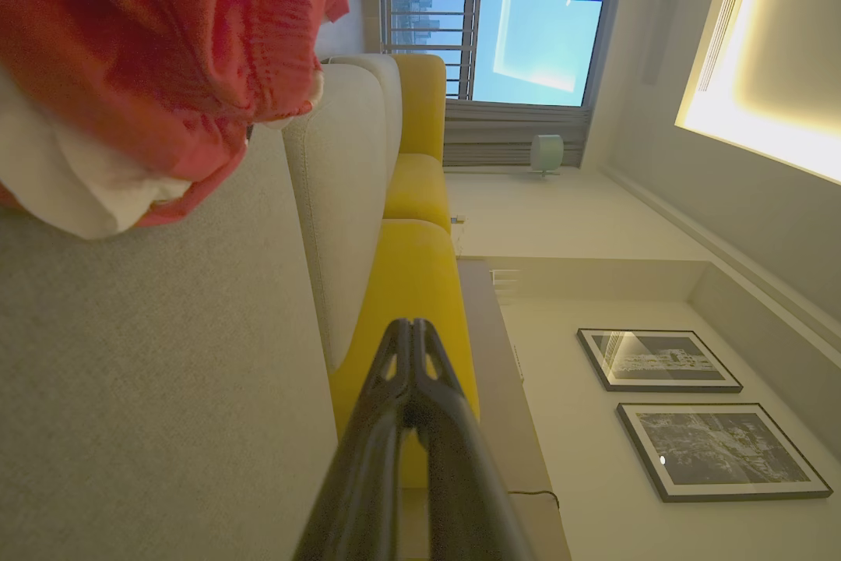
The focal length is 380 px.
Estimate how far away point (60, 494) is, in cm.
13.9
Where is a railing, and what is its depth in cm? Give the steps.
Location: (430, 26)
Edge pixels: (383, 49), (476, 49)
Size in the image = 476 - 383 = 93 px
Real size ~ 86.4 cm
Distance from the camera = focal length * real size / size in the image = 380 * 86.4 / 93 = 353.0 cm
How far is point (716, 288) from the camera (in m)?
2.097
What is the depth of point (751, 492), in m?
1.256
